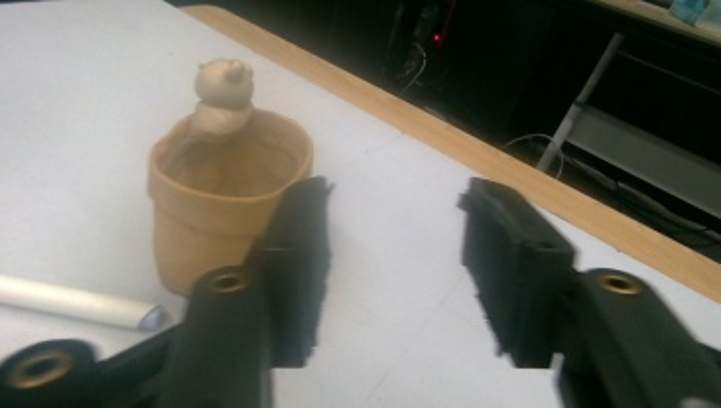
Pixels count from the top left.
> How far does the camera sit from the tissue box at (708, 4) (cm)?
89.3 cm.
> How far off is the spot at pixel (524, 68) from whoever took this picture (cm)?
152.0 cm.
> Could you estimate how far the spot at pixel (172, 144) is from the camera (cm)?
19.0 cm.
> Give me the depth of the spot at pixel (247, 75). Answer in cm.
20.0 cm.
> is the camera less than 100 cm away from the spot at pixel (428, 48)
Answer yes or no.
No.
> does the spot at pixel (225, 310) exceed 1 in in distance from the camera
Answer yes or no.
Yes.
